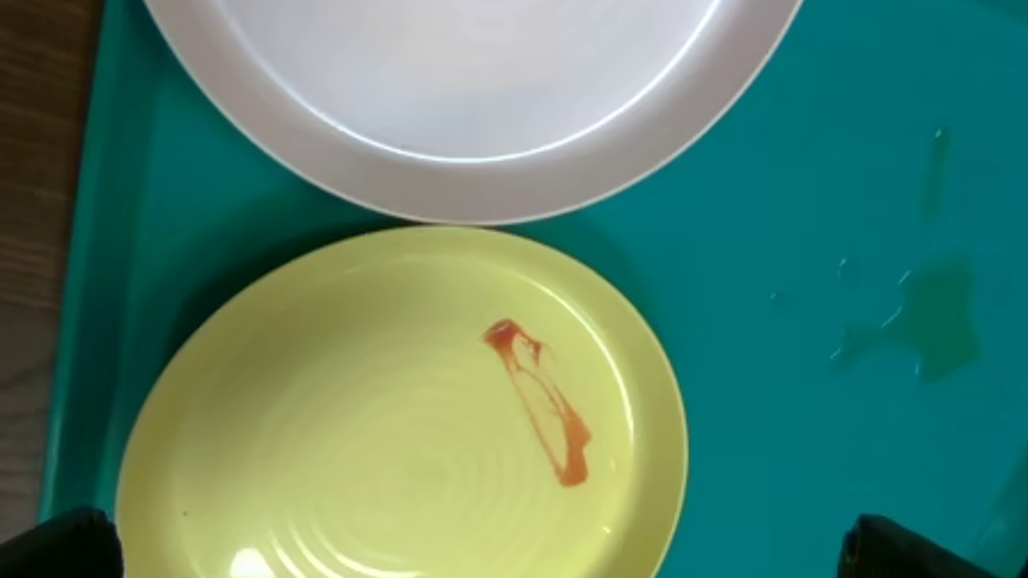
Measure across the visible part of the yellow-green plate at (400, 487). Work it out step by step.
Physical size ≈ 18.4 cm
Opposite edges: (125, 461), (684, 461)
Size in pixels = 684 - 125 = 559 px
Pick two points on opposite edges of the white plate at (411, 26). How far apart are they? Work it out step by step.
Physical size ≈ 16.8 cm
Opposite edges: (170, 45), (774, 45)
Size in pixels = 774 - 170 = 604 px
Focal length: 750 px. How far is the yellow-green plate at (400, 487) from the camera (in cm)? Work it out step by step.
Depth = focal length × physical size / size in pixels = 750 × 18.4 / 559 = 24.7 cm
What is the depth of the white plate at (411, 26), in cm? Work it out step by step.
Depth = focal length × physical size / size in pixels = 750 × 16.8 / 604 = 20.9 cm
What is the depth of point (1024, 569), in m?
0.346
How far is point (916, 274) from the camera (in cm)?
29.2
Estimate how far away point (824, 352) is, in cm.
29.4
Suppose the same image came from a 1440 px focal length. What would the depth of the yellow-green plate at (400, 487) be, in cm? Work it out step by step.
Depth = focal length × physical size / size in pixels = 1440 × 18.4 / 559 = 47.4 cm
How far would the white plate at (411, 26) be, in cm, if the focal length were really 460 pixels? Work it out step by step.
Depth = focal length × physical size / size in pixels = 460 × 16.8 / 604 = 12.8 cm
